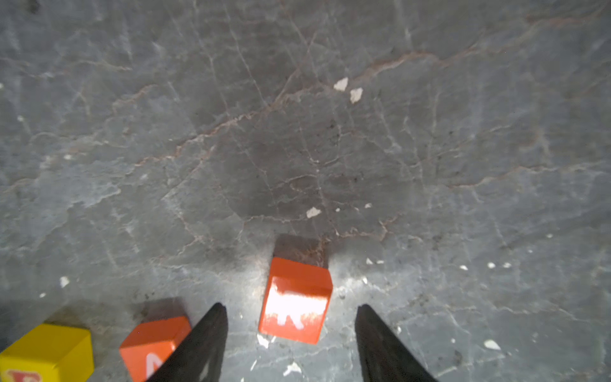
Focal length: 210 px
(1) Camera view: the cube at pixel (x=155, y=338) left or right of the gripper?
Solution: Left
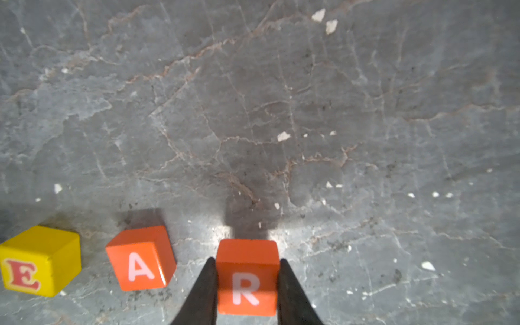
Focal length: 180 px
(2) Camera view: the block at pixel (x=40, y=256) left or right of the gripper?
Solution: Left
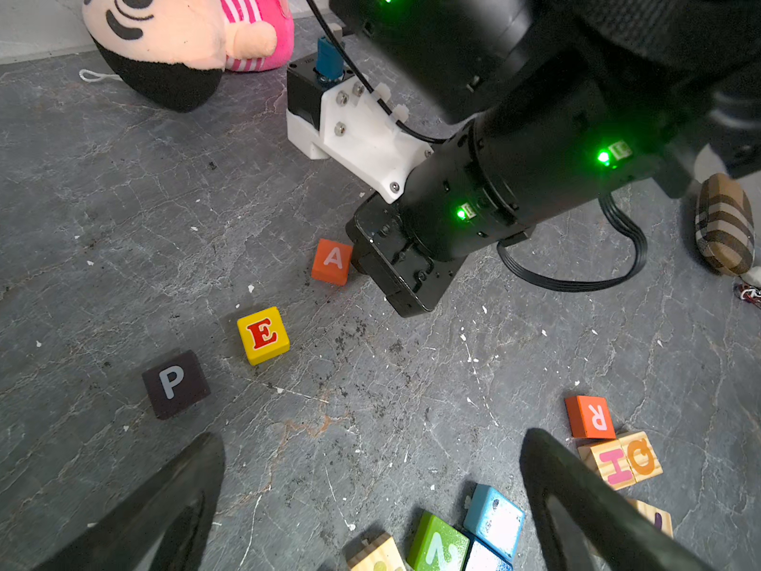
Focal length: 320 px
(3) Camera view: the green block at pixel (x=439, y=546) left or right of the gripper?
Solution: Right
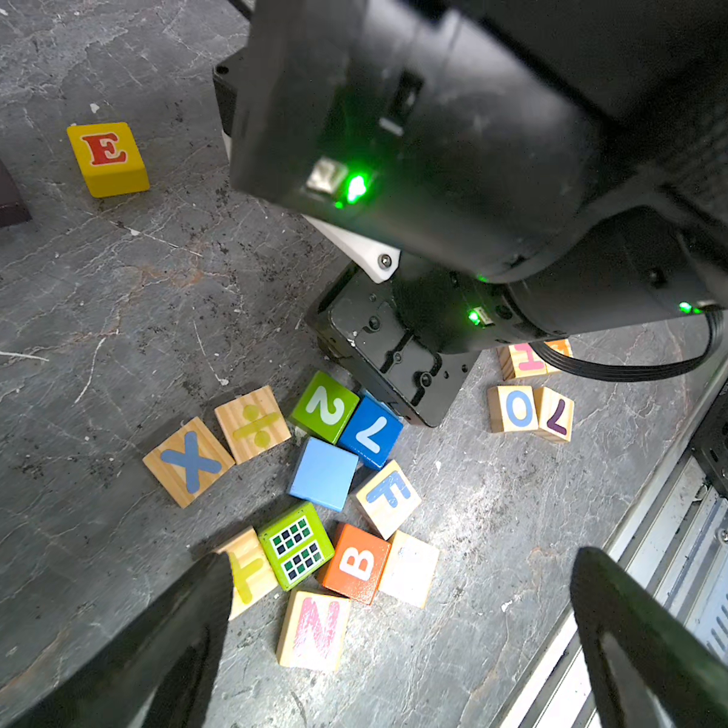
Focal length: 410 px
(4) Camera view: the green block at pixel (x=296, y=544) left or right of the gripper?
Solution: Left
